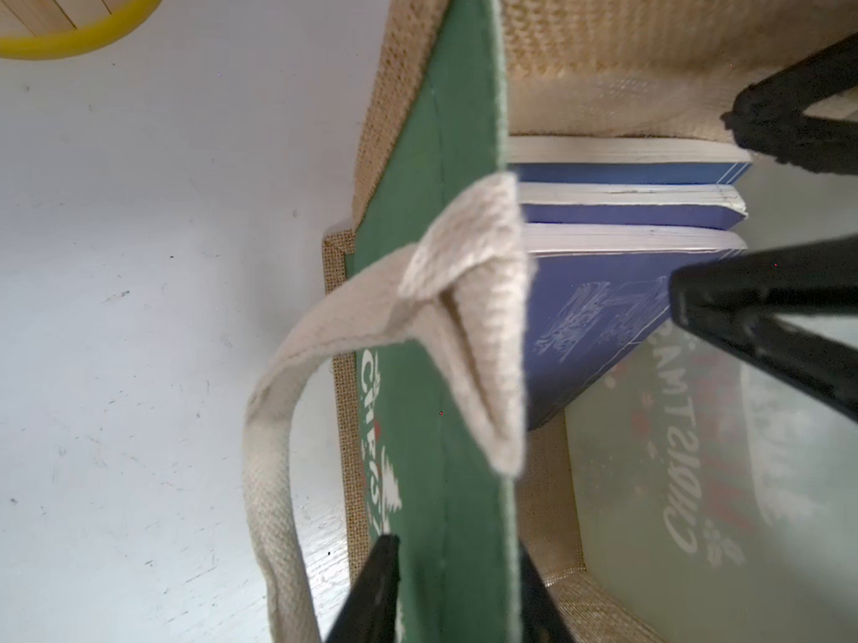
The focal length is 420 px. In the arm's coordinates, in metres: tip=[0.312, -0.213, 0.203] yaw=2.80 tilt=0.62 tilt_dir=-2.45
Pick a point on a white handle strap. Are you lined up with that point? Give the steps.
White handle strap: at (442, 293)
Where the gripper would land, going straight down: (384, 468)
Error right in the image: about -0.012 m (as if seen from straight overhead; perspective puts the point's pixel right of the landing spot)
Error up in the image: about 0.052 m
Image right, in the arm's axes = (cos(yaw), sin(yaw)) = (cos(2.80), sin(2.80)) = (-0.942, 0.335)
Image up, in the arm's axes = (-sin(yaw), cos(yaw)) = (-0.335, -0.942)
Move = error right * image right + error up * image up = -0.012 * (-0.942, 0.335) + 0.052 * (-0.335, -0.942) = (-0.006, -0.053) m
New position = tip + move = (0.312, -0.213) + (-0.006, -0.053) = (0.306, -0.266) m
Distance to move = sqrt((-0.006)^2 + (-0.053)^2) = 0.053 m
Lined up (within 0.02 m)? 0.053 >= 0.02, so no
